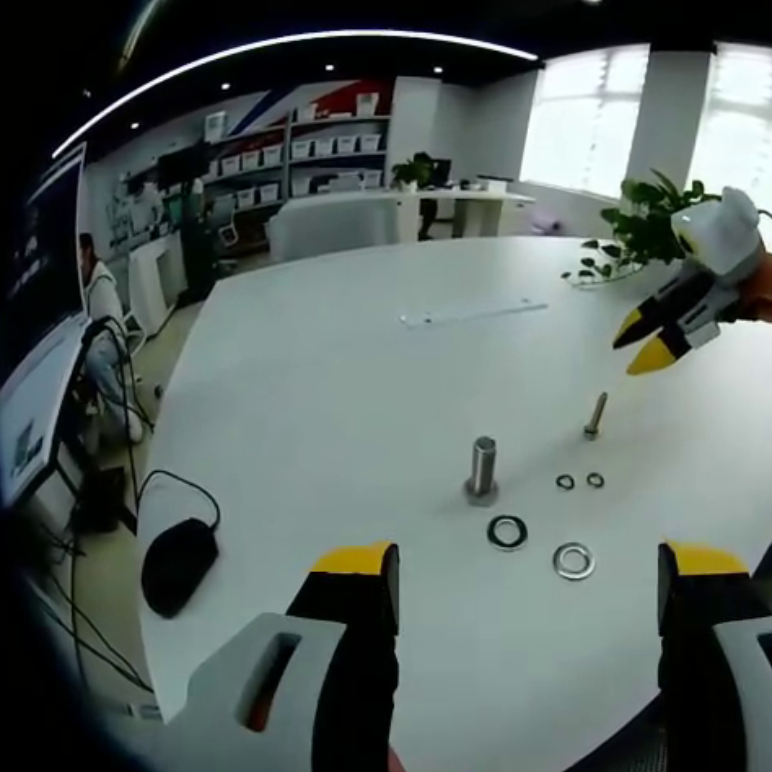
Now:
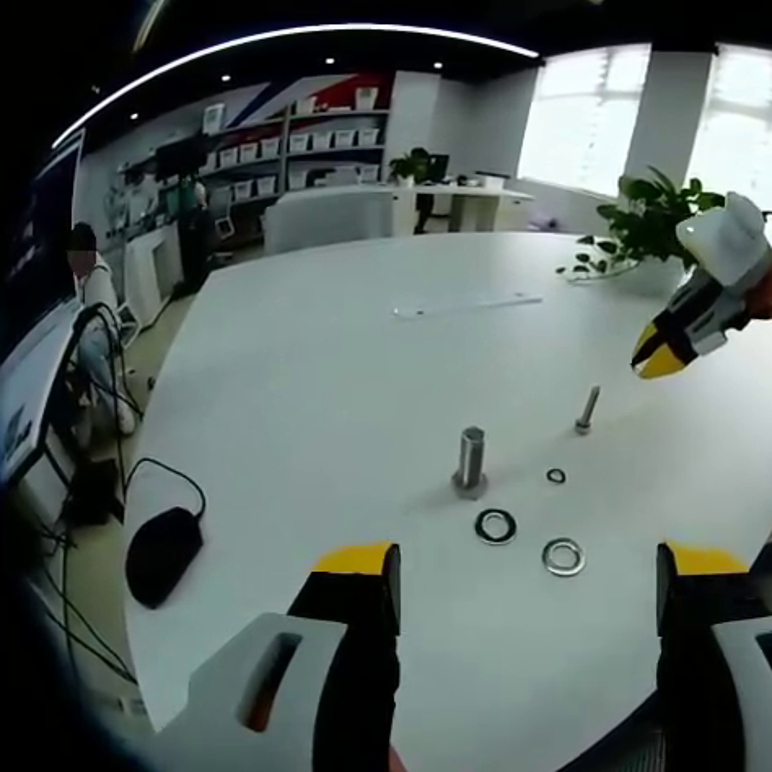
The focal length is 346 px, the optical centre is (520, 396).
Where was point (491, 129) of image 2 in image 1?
[492, 132]
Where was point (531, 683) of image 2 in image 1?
[543, 683]
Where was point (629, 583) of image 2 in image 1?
[637, 586]
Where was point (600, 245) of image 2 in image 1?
[604, 249]
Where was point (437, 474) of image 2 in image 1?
[449, 482]
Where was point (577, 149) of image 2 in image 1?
[579, 150]
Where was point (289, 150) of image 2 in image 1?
[291, 157]
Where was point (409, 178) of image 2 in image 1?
[412, 183]
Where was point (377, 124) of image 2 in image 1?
[378, 130]
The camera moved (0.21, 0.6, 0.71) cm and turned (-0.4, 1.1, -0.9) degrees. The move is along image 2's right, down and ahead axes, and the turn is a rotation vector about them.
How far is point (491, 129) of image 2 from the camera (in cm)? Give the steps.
In image 1: (492, 132)
Lens distortion: too large to triangulate
Estimated depth ≈ 369.8 cm
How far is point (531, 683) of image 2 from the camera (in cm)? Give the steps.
In image 1: (543, 683)
Lens distortion: too large to triangulate
Estimated depth ≈ 17.7 cm
